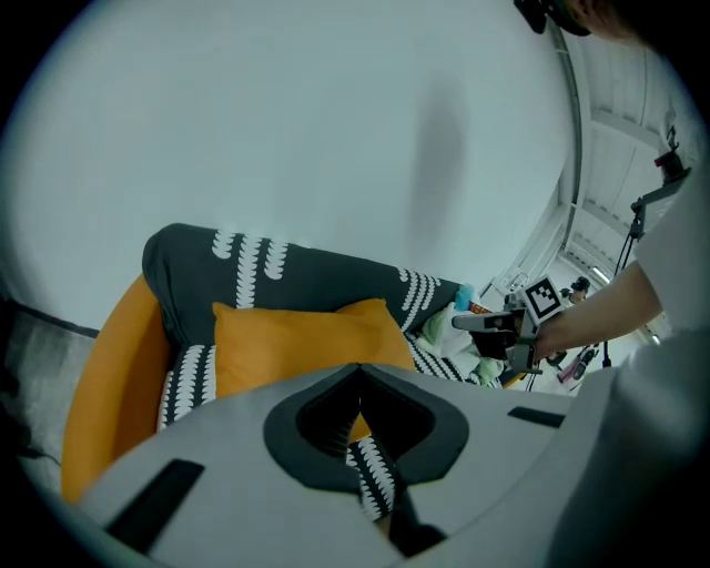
Q1. What is the distance between the camera and point (430,286) in cm? Digits only.
A1. 72.4

Q2. What is the distance between the camera and point (428,298) in cm? Digits only.
A2. 72.9

Q3. What is the distance between the camera and point (494,263) in cm? Digits only.
A3. 103.8

Q4. What is the distance between the camera and point (363,178) in cm? Digits only.
A4. 40.3

Q5. What is the distance between the camera and point (343,342) in cm? Digits only.
A5. 37.1

Q6. What is the distance between the camera and point (369,266) in cm? Digits only.
A6. 55.1

Q7. distance from point (369,266) to point (222,292) in cm? Digits only.
A7. 43.4

Q8. What distance is point (222,292) from the camera at in cm? Digits only.
A8. 35.1

